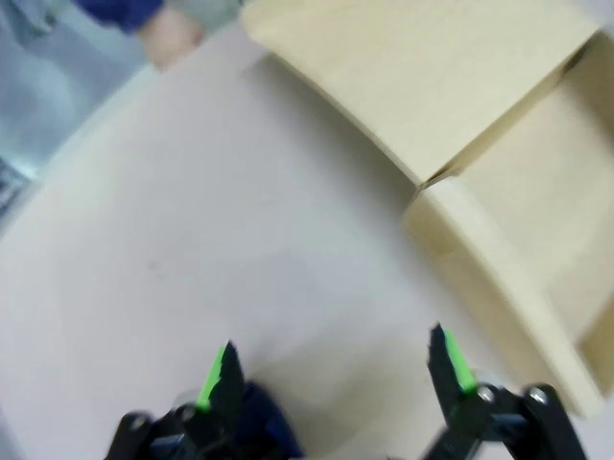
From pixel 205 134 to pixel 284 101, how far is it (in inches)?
2.95

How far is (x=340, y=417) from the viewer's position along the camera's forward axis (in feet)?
0.779

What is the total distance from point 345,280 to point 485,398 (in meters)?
0.173

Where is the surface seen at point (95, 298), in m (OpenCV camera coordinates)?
(-0.192, 0.057, 0.272)

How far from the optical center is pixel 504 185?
0.255m

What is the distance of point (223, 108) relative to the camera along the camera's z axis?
0.961 ft

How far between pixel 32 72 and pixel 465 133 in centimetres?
191.4

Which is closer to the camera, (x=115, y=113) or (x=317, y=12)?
(x=317, y=12)

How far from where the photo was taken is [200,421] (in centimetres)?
8.6

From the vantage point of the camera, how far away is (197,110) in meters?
0.295

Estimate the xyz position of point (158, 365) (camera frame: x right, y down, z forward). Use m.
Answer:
(-0.123, 0.108, 0.257)

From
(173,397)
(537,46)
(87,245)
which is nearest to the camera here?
(537,46)

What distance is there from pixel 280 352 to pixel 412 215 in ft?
0.452

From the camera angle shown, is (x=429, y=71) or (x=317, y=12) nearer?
(x=429, y=71)

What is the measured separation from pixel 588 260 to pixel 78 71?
1.686 m

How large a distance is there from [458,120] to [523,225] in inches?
5.04

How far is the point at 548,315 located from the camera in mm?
154

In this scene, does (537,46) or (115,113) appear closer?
(537,46)

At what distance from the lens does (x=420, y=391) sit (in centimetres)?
23.6

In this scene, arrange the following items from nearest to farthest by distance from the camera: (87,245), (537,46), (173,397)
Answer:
(537,46)
(173,397)
(87,245)

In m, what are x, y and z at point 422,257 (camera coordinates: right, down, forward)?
(0.087, 0.017, 0.253)

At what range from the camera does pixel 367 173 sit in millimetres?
269

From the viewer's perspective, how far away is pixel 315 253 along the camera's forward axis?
262mm
